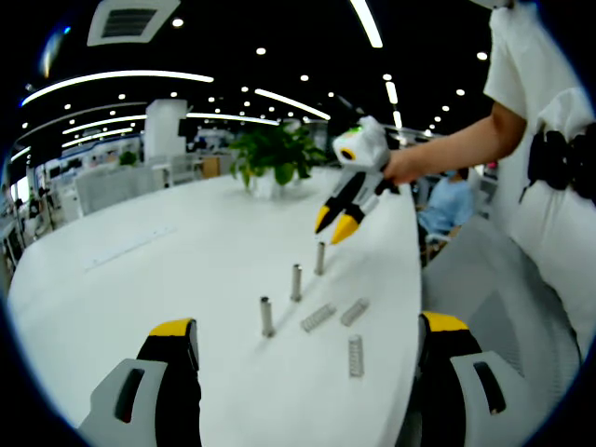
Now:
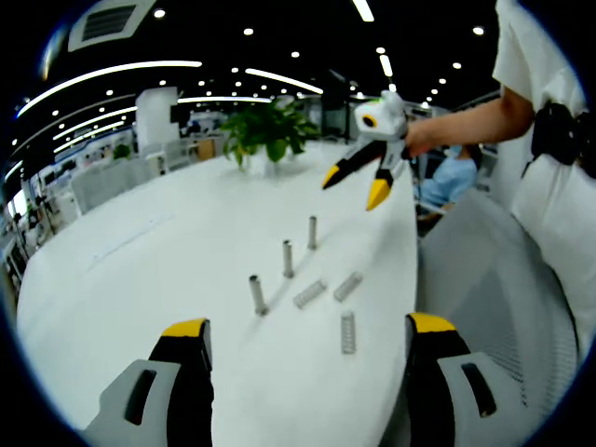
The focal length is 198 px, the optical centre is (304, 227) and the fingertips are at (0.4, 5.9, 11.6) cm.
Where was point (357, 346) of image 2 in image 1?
[364, 369]
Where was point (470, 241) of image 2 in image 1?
[473, 267]
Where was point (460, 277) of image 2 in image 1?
[463, 301]
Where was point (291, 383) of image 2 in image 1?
[299, 404]
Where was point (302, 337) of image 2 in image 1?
[309, 360]
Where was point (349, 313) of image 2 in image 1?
[356, 337]
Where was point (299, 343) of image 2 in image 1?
[306, 365]
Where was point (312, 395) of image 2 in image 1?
[319, 416]
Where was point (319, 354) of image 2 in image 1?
[326, 376]
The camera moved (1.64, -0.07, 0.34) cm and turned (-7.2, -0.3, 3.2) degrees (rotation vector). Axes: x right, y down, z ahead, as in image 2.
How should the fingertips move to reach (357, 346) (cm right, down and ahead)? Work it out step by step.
Same point in image 1: (364, 369)
Lens distortion: too large to triangulate
Depth: about 18.1 cm
Right of the camera: about 5.7 cm
Down from the camera: about 12.8 cm
From the fingertips = (right, down, depth) - fingertips = (5.7, 12.8, 18.1) - (0.4, 5.9, 11.6) = (5.3, 6.9, 6.5) cm
Between the fingers? no
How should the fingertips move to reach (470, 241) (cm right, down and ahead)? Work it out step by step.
Same point in image 1: (473, 267)
Lens distortion: too large to triangulate
Depth: about 21.7 cm
Right of the camera: about 24.7 cm
Down from the camera: about 2.0 cm
From the fingertips = (right, down, depth) - fingertips = (24.7, 2.0, 21.7) - (0.4, 5.9, 11.6) = (24.3, -3.9, 10.1) cm
Between the fingers? no
